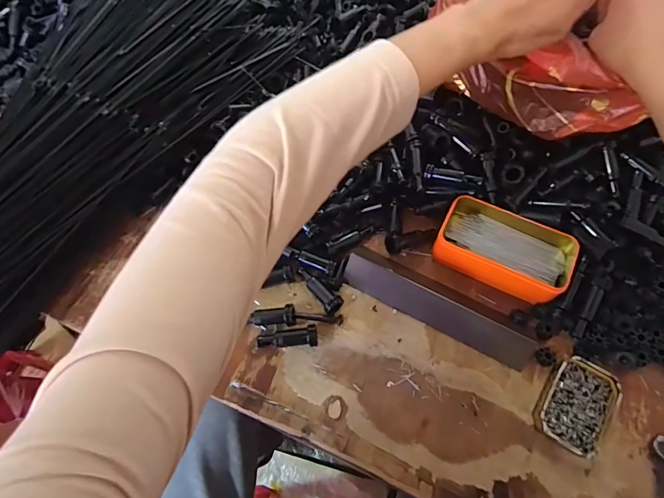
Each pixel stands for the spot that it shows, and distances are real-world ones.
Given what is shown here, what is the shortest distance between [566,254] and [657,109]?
0.660 feet

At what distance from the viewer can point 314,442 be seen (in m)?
0.417

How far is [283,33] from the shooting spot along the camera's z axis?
56.0cm

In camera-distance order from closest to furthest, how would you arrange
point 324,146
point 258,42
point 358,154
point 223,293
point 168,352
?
1. point 168,352
2. point 223,293
3. point 324,146
4. point 358,154
5. point 258,42

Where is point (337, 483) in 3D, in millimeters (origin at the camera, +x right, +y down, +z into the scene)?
(13, 589, 1025)

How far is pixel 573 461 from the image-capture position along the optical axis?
0.401 metres

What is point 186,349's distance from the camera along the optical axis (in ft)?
0.684

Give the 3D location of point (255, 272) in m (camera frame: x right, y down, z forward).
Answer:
(-0.049, 0.015, 0.261)

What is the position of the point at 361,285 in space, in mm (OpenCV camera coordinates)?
(35, 43, 483)

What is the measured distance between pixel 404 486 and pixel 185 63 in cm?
53.9

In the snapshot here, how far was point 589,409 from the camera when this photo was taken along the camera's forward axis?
41.3cm

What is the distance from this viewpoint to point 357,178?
493mm

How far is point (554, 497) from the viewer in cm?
38.7

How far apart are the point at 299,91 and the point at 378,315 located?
27.3 centimetres

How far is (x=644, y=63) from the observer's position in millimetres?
317

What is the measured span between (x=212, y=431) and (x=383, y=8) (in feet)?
2.019

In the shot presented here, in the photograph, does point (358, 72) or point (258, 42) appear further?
point (258, 42)

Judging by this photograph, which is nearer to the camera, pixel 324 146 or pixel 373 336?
pixel 324 146

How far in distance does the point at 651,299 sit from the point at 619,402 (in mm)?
121

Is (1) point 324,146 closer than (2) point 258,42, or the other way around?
(1) point 324,146

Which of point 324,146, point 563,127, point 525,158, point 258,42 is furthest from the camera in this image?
point 258,42

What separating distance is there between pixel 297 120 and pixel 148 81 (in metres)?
0.322

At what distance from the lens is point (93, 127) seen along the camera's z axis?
0.467 metres
